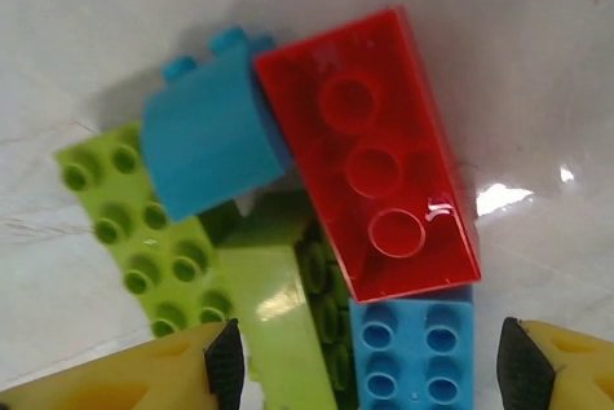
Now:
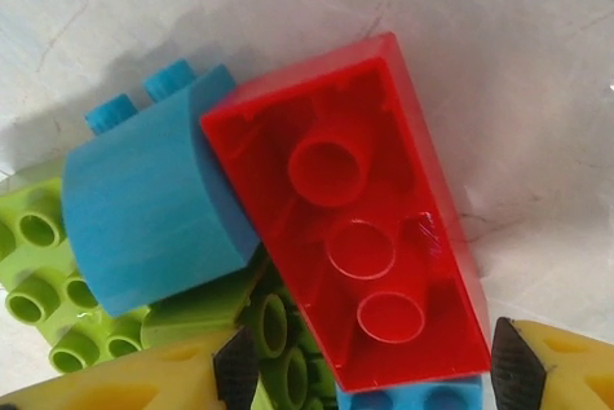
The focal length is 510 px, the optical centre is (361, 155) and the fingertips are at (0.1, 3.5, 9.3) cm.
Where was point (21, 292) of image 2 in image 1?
[105, 218]
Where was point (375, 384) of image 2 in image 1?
[383, 295]
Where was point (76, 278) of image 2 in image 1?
[151, 203]
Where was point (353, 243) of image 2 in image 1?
[367, 166]
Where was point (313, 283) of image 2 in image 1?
[335, 202]
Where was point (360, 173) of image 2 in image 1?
[375, 105]
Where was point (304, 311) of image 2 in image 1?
[326, 225]
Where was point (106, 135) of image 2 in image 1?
[177, 82]
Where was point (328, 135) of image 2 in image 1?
[351, 74]
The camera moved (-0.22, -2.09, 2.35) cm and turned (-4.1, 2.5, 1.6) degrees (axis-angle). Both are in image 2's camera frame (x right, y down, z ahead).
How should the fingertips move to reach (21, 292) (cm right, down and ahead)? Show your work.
Same point in image 1: (105, 218)
Lens distortion: small
Corrected for the turn = (105, 218) rotated by (4.1, -2.5, -1.6) degrees = (80, 190)
Parallax in y = 190 − 292 = -102 px
Pixels from centre = 190 − 155 = 35 px
Depth = (focal length × move down − pixels from centre × move ahead) ÷ parallax = (510 × (-2.09) − 35 × 2.35) ÷ (-102) = (-1065.9 − 82.25) ÷ (-102) = -1148.15 ÷ (-102) = 11.3 cm
Right of the camera = (x − centre x) × depth ÷ focal length = (21 − 361) × 11.3 ÷ 510 = -7.5 cm
Down from the camera = (y − centre y) × depth ÷ focal length = (292 − 155) × 11.3 ÷ 510 = 3.0 cm
Offset = (right, down, depth) − fingertips = (-7.5, 3.0, 11.3) − (0.1, 3.5, 9.3) = (-7.6, -0.5, 2.0) cm
If I closed now, would that point be between the fingertips? no
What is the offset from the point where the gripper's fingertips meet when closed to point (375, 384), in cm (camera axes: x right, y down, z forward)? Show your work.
Same point in image 1: (383, 295)
Lens distortion: small
Corrected for the turn = (383, 295) rotated by (4.1, -2.5, -1.6) degrees = (364, 256)
Parallax in y = 256 − 384 = -128 px
Pixels from centre = 256 − 155 = 101 px
Depth = (focal length × move down − pixels from centre × move ahead) ÷ parallax = (510 × (-2.09) − 101 × 2.35) ÷ (-128) = (-1065.9 − 237.35) ÷ (-128) = -1303.25 ÷ (-128) = 10.2 cm
Right of the camera = (x − centre x) × depth ÷ focal length = (375 − 361) × 10.2 ÷ 510 = 0.3 cm
Down from the camera = (y − centre y) × depth ÷ focal length = (384 − 155) × 10.2 ÷ 510 = 4.6 cm
Offset = (right, down, depth) − fingertips = (0.3, 4.6, 10.2) − (0.1, 3.5, 9.3) = (0.2, 1.1, 0.9) cm
If I closed now, would that point be between the fingertips? maybe
